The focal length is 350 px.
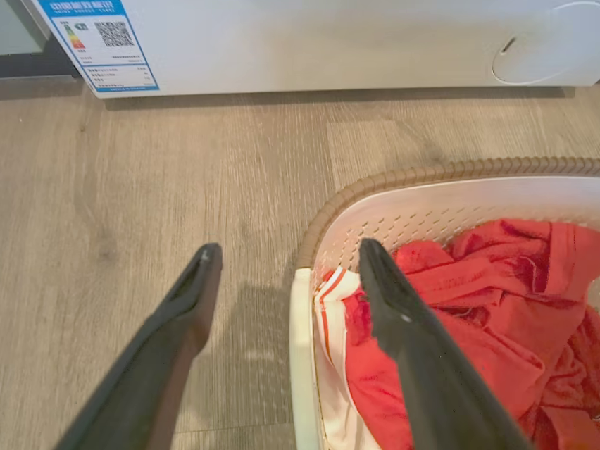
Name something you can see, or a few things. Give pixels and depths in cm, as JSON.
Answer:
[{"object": "white washing machine", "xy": [344, 28], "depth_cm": 30.5}]

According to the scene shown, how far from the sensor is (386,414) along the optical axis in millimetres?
245

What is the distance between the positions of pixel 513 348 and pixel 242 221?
0.847 feet

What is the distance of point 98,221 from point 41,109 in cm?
17.4

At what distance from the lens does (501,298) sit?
0.267 metres

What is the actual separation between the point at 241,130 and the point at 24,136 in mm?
251

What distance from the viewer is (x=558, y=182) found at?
24.1cm

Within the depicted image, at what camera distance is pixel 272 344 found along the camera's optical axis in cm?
31.7

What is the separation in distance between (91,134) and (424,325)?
0.431 meters

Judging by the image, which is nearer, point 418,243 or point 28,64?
point 418,243

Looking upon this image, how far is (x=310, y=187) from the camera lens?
0.375 meters

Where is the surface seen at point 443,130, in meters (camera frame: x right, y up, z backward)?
(0.174, 0.115, -0.412)

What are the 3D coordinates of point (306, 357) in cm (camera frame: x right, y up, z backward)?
(0.3, -6.2, -16.4)

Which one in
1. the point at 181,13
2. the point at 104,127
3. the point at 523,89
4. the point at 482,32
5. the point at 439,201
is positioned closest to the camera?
the point at 439,201

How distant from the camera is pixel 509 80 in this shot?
1.287ft

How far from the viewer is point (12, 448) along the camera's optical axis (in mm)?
281

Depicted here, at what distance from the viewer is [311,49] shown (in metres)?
0.326

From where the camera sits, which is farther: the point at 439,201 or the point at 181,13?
the point at 181,13
